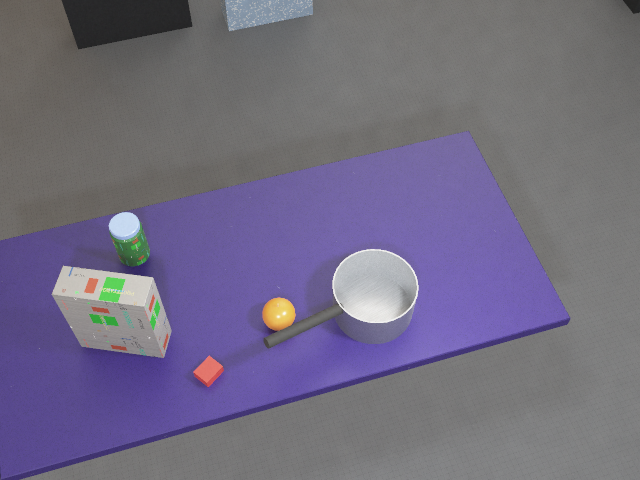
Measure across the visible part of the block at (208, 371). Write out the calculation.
Actual size ≈ 4.8 cm
Opposite edges: (200, 380), (217, 362)
Size in pixels = √((217 − 200)² + (380 − 362)²) = 25 px
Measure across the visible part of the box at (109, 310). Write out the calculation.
Actual size ≈ 20.4 cm
Opposite edges: (57, 304), (166, 318)
Size in pixels = √((166 − 57)² + (318 − 304)²) = 110 px
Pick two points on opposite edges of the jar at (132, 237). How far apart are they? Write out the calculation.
Actual size ≈ 6.4 cm
Opposite edges: (114, 244), (144, 234)
Size in pixels = √((144 − 114)² + (244 − 234)²) = 32 px
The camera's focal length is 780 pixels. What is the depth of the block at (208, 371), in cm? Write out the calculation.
Depth = focal length × actual size / size in pixels = 780 × 4.8 / 25 = 149.8 cm
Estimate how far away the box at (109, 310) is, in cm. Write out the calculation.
Depth = focal length × actual size / size in pixels = 780 × 20.4 / 110 = 144.7 cm
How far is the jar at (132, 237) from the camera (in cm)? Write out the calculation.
Depth = focal length × actual size / size in pixels = 780 × 6.4 / 32 = 156.0 cm
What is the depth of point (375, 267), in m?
1.64
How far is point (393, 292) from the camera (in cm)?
163.4
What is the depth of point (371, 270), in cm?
164.5
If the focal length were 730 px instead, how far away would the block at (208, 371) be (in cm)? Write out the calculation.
Depth = focal length × actual size / size in pixels = 730 × 4.8 / 25 = 140.2 cm
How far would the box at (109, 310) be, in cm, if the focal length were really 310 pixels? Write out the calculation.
Depth = focal length × actual size / size in pixels = 310 × 20.4 / 110 = 57.5 cm
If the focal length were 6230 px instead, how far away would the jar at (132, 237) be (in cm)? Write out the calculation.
Depth = focal length × actual size / size in pixels = 6230 × 6.4 / 32 = 1246.0 cm
